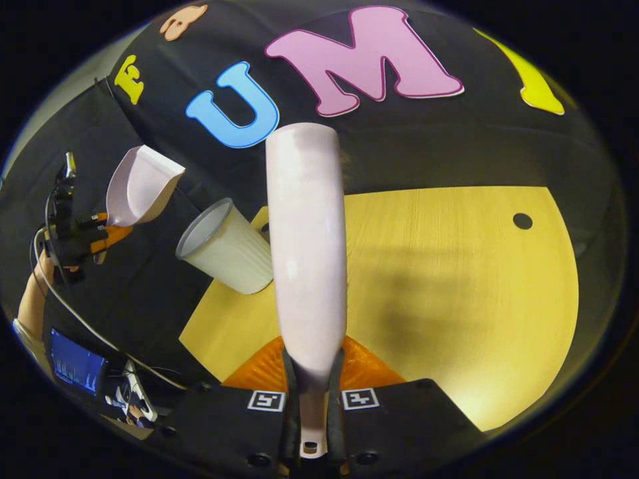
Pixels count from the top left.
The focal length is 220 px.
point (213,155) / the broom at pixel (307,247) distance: 78cm
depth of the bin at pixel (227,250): 46cm
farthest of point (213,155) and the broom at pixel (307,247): Point (213,155)
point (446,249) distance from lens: 40cm
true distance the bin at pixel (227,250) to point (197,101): 55cm
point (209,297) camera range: 68cm
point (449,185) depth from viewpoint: 53cm
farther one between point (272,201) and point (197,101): Point (197,101)
